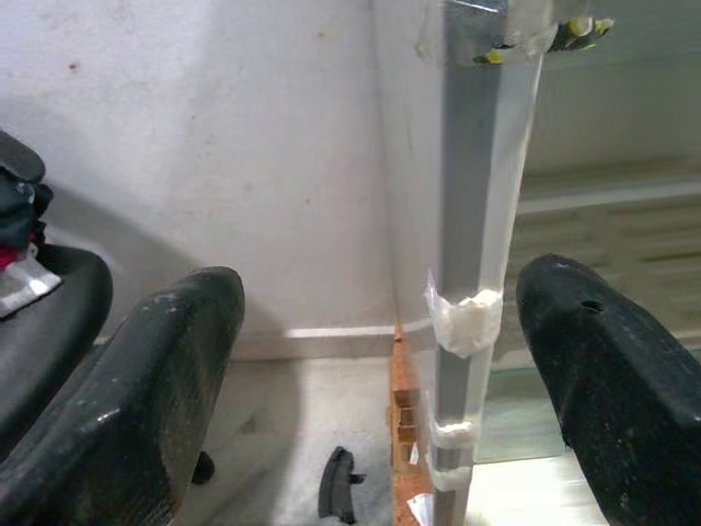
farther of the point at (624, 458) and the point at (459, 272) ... the point at (459, 272)
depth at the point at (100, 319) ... 615 millimetres
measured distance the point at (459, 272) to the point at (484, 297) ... 25 millimetres
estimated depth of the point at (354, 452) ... 852 millimetres
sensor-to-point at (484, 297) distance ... 216 millimetres
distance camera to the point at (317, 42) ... 566 millimetres
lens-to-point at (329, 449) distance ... 861 millimetres
